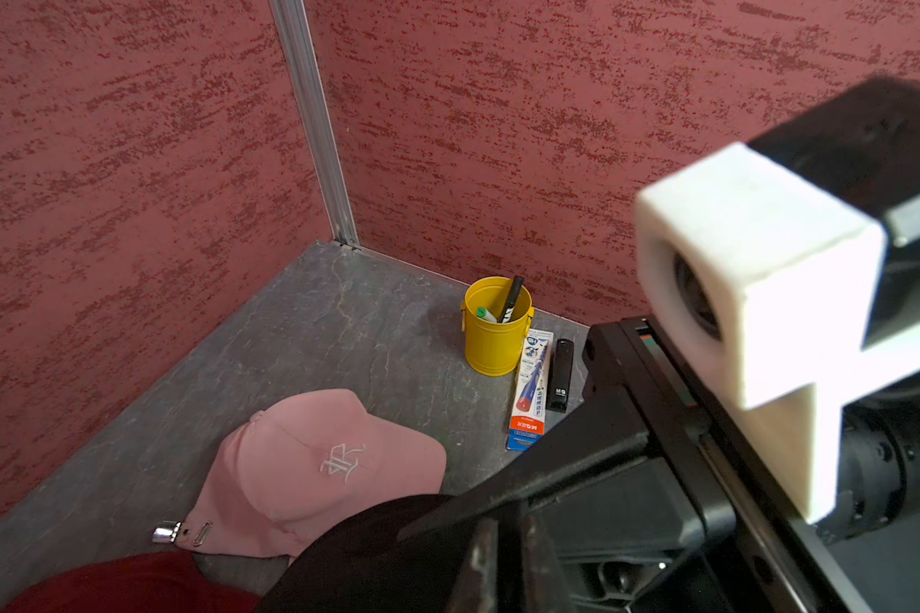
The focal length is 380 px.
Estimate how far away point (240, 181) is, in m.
0.575
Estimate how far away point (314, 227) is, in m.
0.750
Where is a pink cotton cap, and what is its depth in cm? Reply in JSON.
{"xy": [323, 463], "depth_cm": 43.5}
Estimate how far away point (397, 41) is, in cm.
54.2
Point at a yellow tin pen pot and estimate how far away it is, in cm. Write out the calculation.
Position in the image: (497, 335)
Edges: (477, 370), (508, 278)
Apparent size = √((508 − 477)² + (370 − 278)²) = 97 px
True size ≈ 14.1 cm
Depth = focal length × true size ÷ apparent size = 380 × 14.1 ÷ 97 = 55.2 cm
